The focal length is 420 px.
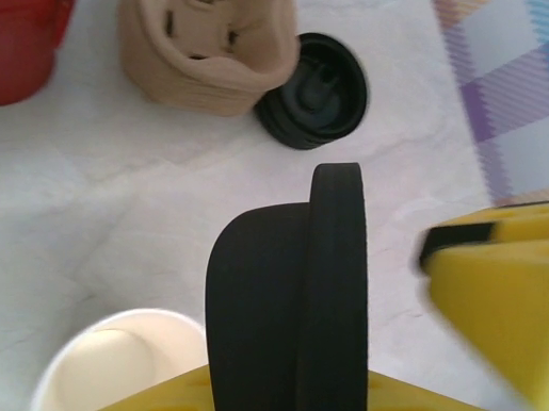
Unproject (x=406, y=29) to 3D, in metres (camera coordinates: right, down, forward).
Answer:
(0.163, -0.216, 0.519)

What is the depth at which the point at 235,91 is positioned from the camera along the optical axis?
10.85 inches

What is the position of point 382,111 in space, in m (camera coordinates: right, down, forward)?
(0.119, -0.104, 0.466)

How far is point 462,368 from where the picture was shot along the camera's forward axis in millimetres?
443

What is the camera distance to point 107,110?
31.7 centimetres

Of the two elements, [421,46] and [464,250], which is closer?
[464,250]

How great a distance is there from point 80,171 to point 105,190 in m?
0.020

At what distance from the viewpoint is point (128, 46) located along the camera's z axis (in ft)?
0.867

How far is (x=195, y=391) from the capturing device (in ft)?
0.236

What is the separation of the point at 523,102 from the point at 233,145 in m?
0.422

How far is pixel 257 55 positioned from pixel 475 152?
14.39 inches

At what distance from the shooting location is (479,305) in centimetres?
9.4

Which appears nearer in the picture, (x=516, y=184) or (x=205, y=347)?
(x=205, y=347)

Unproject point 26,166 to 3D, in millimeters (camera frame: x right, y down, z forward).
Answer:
(-166, -26, 282)

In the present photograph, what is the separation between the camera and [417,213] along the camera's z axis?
1.506ft

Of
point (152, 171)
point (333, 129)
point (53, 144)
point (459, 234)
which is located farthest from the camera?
point (333, 129)

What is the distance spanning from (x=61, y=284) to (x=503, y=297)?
0.269 meters

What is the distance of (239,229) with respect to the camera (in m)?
0.082

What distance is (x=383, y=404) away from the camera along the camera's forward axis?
0.068 m

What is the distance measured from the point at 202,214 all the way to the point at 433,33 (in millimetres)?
407

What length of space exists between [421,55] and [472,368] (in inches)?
14.83

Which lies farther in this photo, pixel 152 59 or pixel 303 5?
pixel 303 5

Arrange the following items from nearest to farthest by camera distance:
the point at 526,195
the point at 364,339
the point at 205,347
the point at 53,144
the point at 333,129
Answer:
the point at 364,339
the point at 205,347
the point at 53,144
the point at 333,129
the point at 526,195
